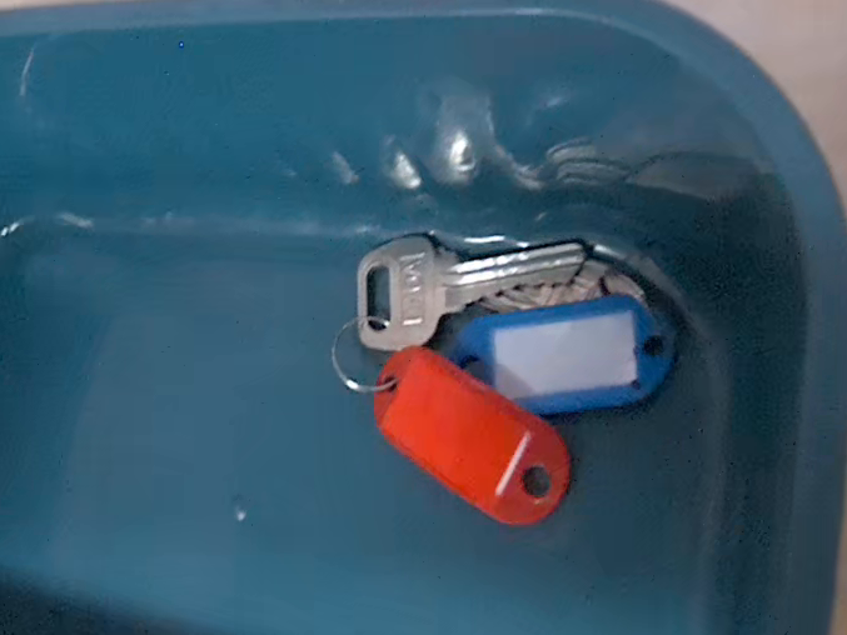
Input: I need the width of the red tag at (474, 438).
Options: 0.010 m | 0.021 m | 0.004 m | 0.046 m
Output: 0.021 m
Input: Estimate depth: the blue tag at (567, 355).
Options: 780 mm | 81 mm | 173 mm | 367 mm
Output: 173 mm
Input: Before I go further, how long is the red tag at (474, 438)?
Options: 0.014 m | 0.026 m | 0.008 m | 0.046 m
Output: 0.046 m
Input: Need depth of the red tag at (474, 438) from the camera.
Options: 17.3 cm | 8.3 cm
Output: 17.3 cm
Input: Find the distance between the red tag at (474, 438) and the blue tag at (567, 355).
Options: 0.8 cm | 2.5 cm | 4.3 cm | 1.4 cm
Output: 2.5 cm
